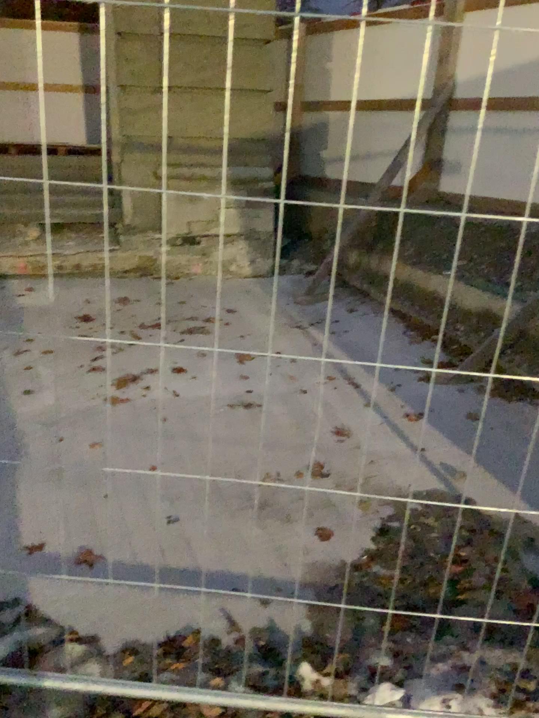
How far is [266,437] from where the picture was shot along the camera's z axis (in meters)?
3.12

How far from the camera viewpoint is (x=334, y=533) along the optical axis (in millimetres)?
2443

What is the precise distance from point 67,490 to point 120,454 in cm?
32

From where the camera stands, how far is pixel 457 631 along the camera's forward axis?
1.94 m

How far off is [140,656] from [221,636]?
0.86 feet

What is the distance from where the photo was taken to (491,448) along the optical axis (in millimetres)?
3176

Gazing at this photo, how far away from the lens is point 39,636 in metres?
1.85

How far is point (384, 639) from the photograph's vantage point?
1.90 metres

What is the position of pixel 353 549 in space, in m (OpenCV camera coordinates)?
(0.34, 0.79, 2.35)

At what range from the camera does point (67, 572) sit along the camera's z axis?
212cm

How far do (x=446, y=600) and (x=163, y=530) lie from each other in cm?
110

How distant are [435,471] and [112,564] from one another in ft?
5.20

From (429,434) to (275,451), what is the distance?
88cm

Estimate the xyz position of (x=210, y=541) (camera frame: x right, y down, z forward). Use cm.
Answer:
(-23, 75, 235)

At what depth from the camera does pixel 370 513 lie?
8.52 ft

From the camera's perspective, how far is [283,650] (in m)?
1.86

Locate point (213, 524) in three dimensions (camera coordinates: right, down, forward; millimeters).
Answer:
(-226, 713, 2439)
